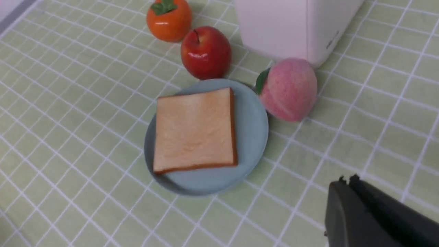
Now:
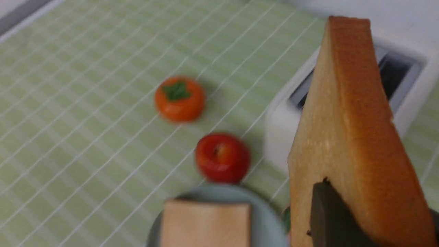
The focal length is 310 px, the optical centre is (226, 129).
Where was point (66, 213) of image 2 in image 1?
[78, 136]
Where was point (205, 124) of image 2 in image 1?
hidden
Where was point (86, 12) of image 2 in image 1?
out of view
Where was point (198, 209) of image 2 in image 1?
[184, 97]
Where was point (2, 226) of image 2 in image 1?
[26, 158]
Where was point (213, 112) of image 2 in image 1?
hidden
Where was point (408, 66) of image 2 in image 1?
out of view
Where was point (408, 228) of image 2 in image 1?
on the gripper
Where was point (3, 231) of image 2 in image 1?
[27, 162]
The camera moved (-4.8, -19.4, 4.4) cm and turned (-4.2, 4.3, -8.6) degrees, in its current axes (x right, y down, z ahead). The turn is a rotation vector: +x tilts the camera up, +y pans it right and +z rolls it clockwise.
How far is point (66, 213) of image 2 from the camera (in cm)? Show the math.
Match in image 1: (78, 136)
Lens distortion: small
With the camera's turn undone = (78, 136) rotated by (4.2, -4.3, 8.6) degrees = (50, 88)
Parallax in y = 88 - 213 = -125 px
Pixels from centre = 88 - 129 = -41 px
Depth = (focal length × move down - pixels from centre × move ahead) / parallax = (310 × (-19.4) - (-41) × 4.4) / (-125) = (-6014 - (-180.4)) / (-125) = -5833.6 / (-125) = 46.7 cm
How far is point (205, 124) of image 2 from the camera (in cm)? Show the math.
Match in image 1: hidden, so can't triangulate
Depth ≈ 51.3 cm
